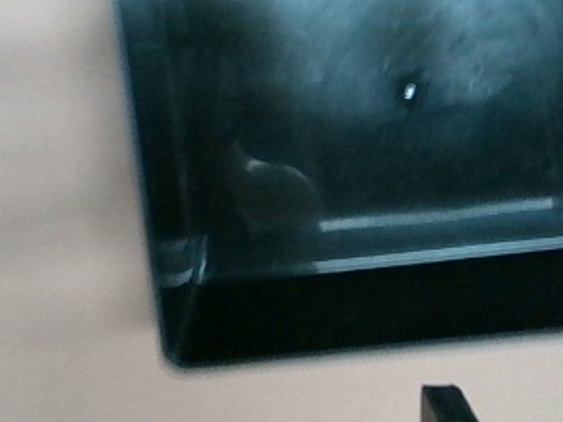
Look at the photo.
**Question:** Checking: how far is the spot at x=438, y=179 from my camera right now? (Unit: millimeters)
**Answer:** The depth is 486 mm.

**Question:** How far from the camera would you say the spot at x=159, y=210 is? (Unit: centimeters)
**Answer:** Depth: 43.6 cm.

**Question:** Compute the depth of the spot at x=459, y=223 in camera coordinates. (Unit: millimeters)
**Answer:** Its depth is about 494 mm.

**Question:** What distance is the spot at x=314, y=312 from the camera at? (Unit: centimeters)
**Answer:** Maybe 45.8 cm.

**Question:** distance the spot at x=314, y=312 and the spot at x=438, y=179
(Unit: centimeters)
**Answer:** That's roughly 11.8 cm.

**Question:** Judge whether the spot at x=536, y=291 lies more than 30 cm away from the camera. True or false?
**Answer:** true

